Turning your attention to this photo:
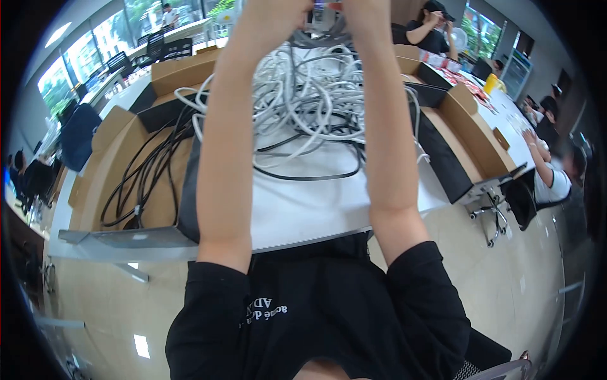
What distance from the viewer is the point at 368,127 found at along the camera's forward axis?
212mm

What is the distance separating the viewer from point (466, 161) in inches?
15.57

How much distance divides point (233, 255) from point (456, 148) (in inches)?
23.42

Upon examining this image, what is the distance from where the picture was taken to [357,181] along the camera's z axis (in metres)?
0.34

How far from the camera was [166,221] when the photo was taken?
28.5 cm

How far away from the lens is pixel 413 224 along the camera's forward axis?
9.15 inches

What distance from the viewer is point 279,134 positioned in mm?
394

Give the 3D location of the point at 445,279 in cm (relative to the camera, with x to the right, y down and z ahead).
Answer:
(17.8, 10.7, 17.7)

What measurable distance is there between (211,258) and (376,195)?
0.23 metres

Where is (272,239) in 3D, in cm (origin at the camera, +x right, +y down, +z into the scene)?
(-4.6, 6.8, 28.1)

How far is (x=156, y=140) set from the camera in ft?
1.21

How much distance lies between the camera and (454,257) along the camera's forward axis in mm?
1036

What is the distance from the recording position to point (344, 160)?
0.36 metres

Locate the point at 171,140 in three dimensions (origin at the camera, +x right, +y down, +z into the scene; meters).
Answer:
(-0.267, -0.108, 0.316)

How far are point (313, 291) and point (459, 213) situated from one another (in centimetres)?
159.2
